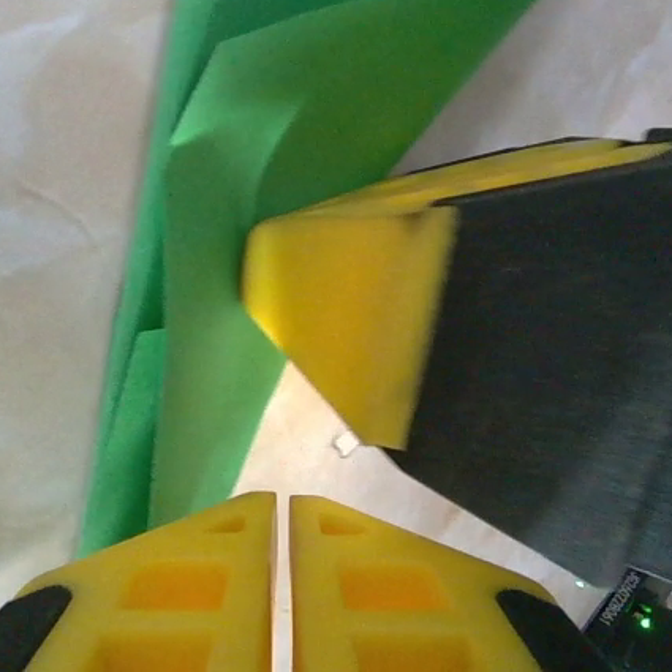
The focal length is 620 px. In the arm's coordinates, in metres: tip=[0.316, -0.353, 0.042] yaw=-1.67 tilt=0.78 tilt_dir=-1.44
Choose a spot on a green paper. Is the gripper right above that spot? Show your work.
Green paper: at (343, 22)
Going straight down, the gripper lands at: (193, 464)
Offset right in the picture ≈ 0.027 m
Offset up in the picture ≈ 0.074 m
Picture right, in the arm's axes = (cos(yaw), sin(yaw)) = (cos(-1.67), sin(-1.67)) = (-0.099, -0.995)
Picture up, in the arm's axes = (-sin(yaw), cos(yaw)) = (0.995, -0.099)
Move = offset right * picture right + offset up * picture up = 0.027 * (-0.099, -0.995) + 0.074 * (0.995, -0.099) = (0.071, -0.034) m
Goal = tip + move = (0.316, -0.353) + (0.071, -0.034) = (0.387, -0.387) m
Length of the move = sqrt(0.071^2 + (-0.034)^2) = 0.079 m
Lined up (within 0.02 m)? 0.079 >= 0.02, so no
